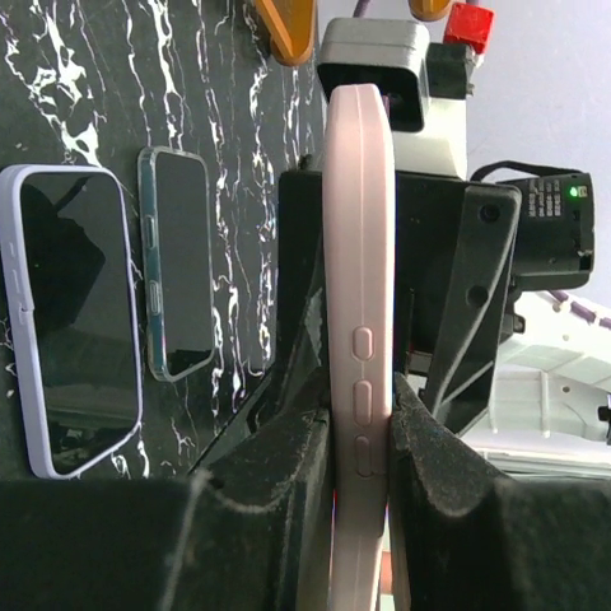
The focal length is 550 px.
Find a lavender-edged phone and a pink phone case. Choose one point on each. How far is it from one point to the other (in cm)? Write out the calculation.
Lavender-edged phone: at (68, 317), depth ≈ 26.4 cm
Pink phone case: at (357, 256), depth ≈ 9.7 cm
Difference in the image plane ≈ 14.4 cm
Depth difference = 26.4 − 9.7 = 16.7 cm
Distance = √(difference in the image plane² + depth difference²) = √(14.4² + 16.7²) = 22.1 cm
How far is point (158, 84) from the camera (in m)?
0.35
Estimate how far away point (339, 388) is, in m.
0.10
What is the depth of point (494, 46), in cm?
70.2
